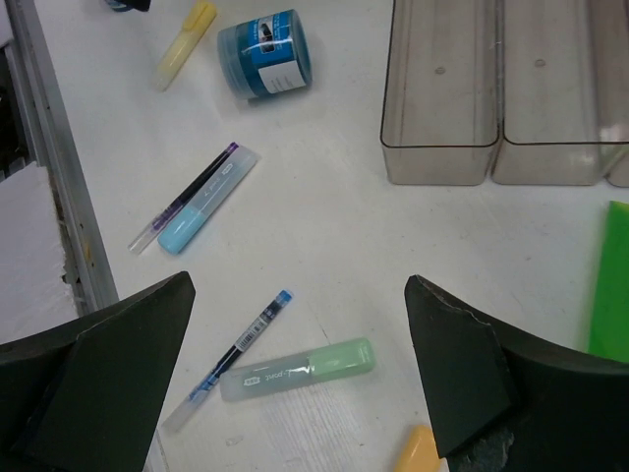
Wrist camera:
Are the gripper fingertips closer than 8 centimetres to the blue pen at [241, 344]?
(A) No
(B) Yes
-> A
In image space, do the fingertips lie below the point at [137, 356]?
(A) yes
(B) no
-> B
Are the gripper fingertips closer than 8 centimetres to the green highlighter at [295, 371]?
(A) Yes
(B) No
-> B
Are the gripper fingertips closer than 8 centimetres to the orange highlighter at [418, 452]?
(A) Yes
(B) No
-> B
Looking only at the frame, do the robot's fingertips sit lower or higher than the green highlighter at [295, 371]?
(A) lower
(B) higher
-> B
